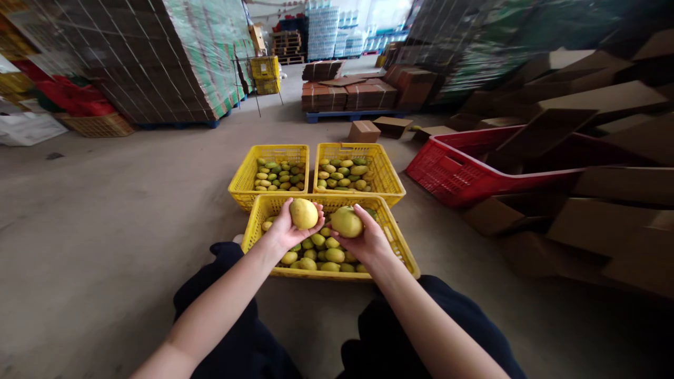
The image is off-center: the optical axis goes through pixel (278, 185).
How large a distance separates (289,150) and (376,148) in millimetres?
492

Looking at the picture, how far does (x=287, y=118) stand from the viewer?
6.249 feet

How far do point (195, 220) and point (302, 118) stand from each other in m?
1.693

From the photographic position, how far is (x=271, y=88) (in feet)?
8.911

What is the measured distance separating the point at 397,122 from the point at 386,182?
108.3 cm

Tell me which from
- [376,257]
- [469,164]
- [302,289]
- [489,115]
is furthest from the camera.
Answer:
[489,115]

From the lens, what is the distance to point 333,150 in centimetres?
102.7

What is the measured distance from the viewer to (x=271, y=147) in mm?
1015

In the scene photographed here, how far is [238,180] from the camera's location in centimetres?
82.8

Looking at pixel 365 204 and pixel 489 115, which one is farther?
pixel 489 115

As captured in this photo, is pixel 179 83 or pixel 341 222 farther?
pixel 179 83

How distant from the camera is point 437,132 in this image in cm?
125.2

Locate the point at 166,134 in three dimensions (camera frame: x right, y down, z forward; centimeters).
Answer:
(-134.3, -81.5, 200.0)

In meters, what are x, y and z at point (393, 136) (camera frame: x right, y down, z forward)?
(0.986, -0.568, 1.440)

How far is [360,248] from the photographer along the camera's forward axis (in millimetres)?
285

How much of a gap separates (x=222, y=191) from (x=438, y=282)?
1053mm

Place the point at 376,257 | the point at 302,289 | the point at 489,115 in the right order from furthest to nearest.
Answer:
the point at 489,115 → the point at 302,289 → the point at 376,257

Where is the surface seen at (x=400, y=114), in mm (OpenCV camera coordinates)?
(1244, -974, 1717)

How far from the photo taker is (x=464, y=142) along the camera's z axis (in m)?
1.036

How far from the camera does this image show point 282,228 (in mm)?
284

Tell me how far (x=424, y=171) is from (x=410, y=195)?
0.691 ft

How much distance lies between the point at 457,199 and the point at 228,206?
4.083ft

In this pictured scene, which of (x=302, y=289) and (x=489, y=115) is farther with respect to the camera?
(x=489, y=115)
